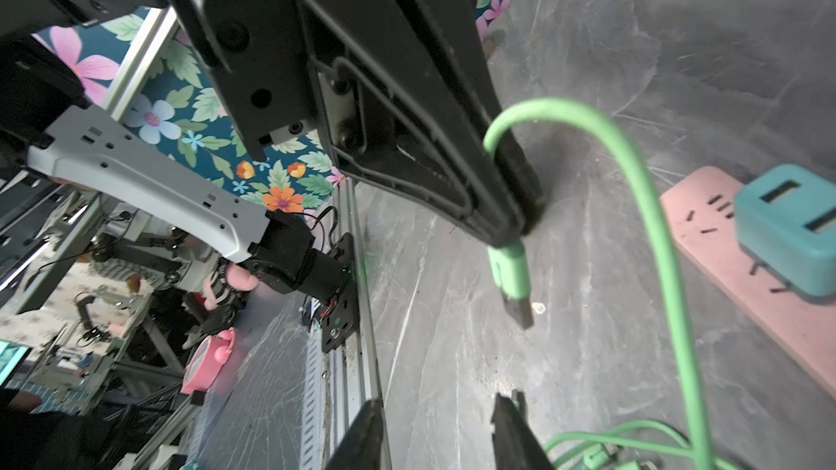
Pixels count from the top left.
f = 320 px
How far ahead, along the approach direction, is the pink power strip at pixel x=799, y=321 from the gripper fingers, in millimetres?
51 mm.
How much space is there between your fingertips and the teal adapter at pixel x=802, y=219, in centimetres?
15.7 cm.
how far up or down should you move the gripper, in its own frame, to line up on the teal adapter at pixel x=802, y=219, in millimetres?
Up 37 mm.
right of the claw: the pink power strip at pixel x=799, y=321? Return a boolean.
True
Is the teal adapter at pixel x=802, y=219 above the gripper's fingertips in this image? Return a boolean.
True.
